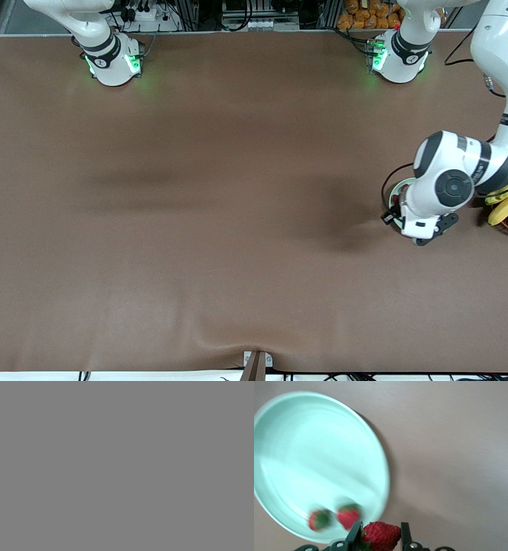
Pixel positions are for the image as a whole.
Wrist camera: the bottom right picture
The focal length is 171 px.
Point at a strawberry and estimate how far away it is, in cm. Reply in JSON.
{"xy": [380, 538], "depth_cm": 13.3}
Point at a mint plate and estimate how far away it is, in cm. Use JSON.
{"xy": [289, 431], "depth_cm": 23.3}
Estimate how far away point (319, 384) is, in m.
0.216
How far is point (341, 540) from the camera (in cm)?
12.2
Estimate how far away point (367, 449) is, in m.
0.218
